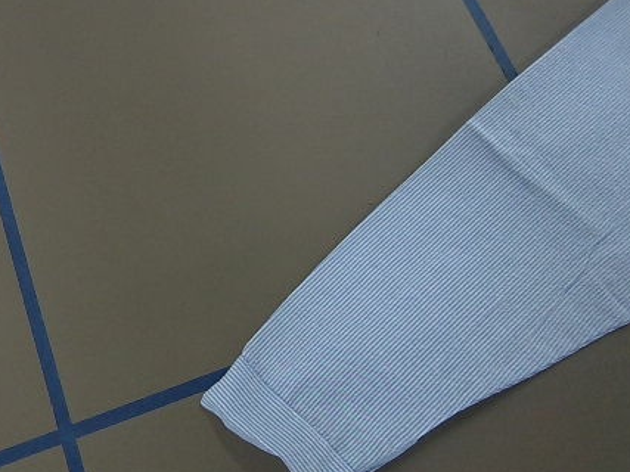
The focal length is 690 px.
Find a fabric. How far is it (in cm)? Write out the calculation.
Pixel: (545, 229)
Edges: (437, 152), (596, 336)
Size in the image = √((596 − 437)² + (336 − 152)²) = 243 px
Actual size ≈ 16.8 cm
Depth = focal length × actual size / size in the image = 690 × 16.8 / 243 = 47.7 cm
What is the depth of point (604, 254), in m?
0.487
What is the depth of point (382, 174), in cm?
51.5
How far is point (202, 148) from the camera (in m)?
0.529
